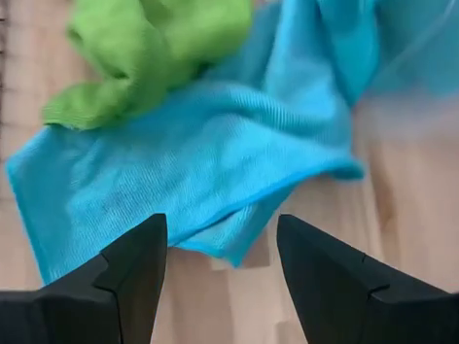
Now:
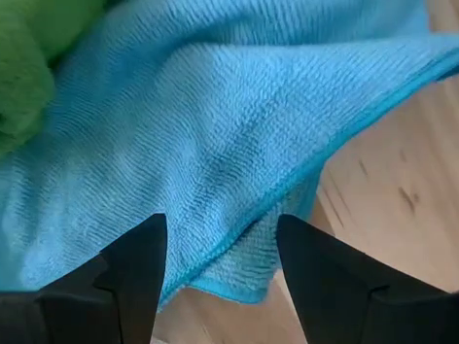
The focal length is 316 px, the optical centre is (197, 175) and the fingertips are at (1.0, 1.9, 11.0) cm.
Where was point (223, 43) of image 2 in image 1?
[248, 118]
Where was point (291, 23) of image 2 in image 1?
[282, 121]
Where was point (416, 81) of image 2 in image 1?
[322, 167]
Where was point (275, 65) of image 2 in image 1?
[269, 137]
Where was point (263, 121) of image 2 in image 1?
[253, 162]
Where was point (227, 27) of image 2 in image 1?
[253, 112]
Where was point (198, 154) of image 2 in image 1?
[212, 168]
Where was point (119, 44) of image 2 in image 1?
[195, 96]
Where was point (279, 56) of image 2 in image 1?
[272, 134]
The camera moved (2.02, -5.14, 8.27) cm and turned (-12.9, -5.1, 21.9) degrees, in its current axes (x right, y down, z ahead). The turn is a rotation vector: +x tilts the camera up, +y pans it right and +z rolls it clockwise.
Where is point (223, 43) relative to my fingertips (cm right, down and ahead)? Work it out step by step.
Same point in image 1: (248, 118)
Lens distortion: small
With the camera's turn undone = (248, 118) rotated by (12.9, 5.1, -21.9) degrees = (240, 18)
Shift in y = 18 - 43 = -25 px
Pixels from centre = 18 - 175 = -157 px
Depth = (focal length · move down - pixels from centre · move ahead) / shift = (316 · (-5.14) - (-157) · 8.27) / (-25) = (-1624.24 - (-1298.39)) / (-25) = -325.85 / (-25) = 13.0 cm
Right of the camera = (x - centre x) · depth / focal length = (223 - 197) · 13.0 / 316 = 1.1 cm
Down from the camera = (y - centre y) · depth / focal length = (43 - 175) · 13.0 / 316 = -5.4 cm
From the fingertips = (right, down, depth) - fingertips = (1.1, -5.4, 13.0) - (1.0, 1.9, 11.0) = (0.1, -7.3, 2.0) cm
Between the fingers? no
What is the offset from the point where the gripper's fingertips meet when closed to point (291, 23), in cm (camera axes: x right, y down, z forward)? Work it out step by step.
Same point in image 1: (282, 121)
Lens distortion: small
With the camera's turn undone = (282, 121) rotated by (12.9, 5.1, -21.9) degrees = (277, 5)
Shift in y = 5 - 23 = -18 px
Pixels from centre = 5 - 175 = -170 px
Depth = (focal length · move down - pixels from centre · move ahead) / shift = (316 · (-5.14) - (-170) · 8.27) / (-18) = (-1624.24 - (-1405.9)) / (-18) = -218.34 / (-18) = 12.1 cm
Right of the camera = (x - centre x) · depth / focal length = (291 - 197) · 12.1 / 316 = 3.6 cm
Down from the camera = (y - centre y) · depth / focal length = (23 - 175) · 12.1 / 316 = -5.8 cm
From the fingertips = (right, down, depth) - fingertips = (3.6, -5.8, 12.1) - (1.0, 1.9, 11.0) = (2.6, -7.7, 1.1) cm
Between the fingers? no
